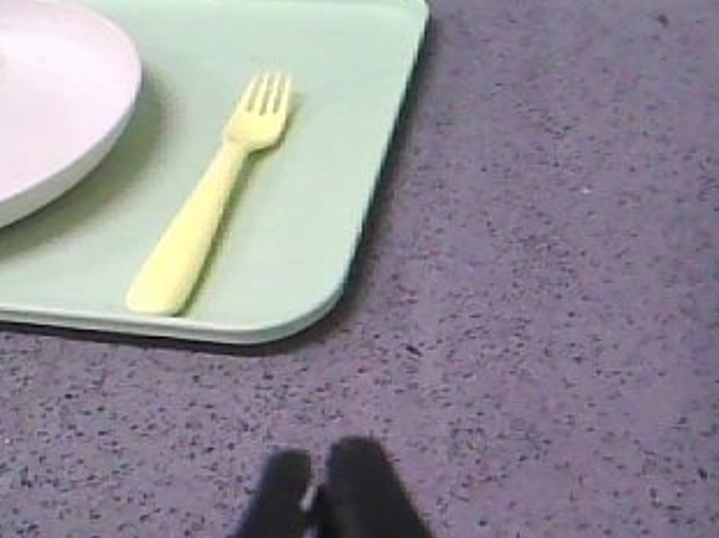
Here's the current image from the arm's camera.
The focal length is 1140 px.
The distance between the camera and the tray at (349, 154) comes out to 479 millimeters.
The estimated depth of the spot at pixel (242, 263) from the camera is 426 millimeters.
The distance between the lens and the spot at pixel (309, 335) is 398 millimeters.
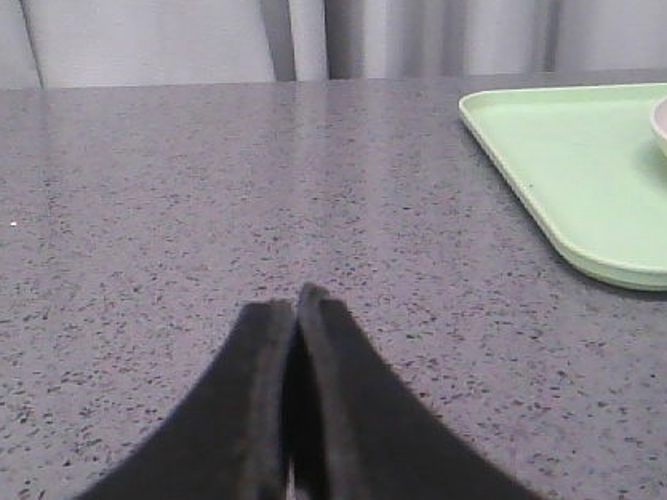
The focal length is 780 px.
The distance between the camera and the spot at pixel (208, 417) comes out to 84 millimeters.
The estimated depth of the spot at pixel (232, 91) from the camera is 616 millimeters.
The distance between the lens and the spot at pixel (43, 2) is 604 millimeters.
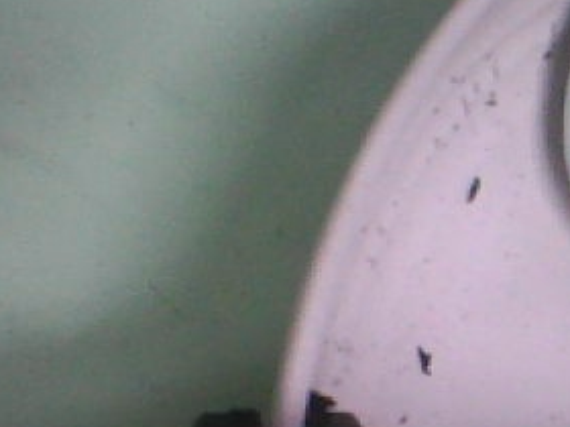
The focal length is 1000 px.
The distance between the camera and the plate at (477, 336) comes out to 158 millimeters.
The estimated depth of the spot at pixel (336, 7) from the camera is 190 millimeters.
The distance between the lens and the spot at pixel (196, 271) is 166 millimeters.
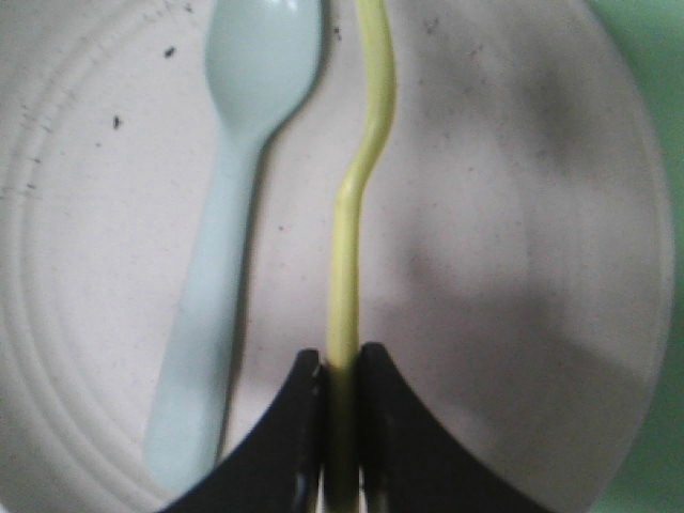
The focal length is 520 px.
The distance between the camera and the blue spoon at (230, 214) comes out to 144 millimeters.
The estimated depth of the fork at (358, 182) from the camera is 115 millimeters.
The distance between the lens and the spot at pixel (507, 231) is 142 millimeters.
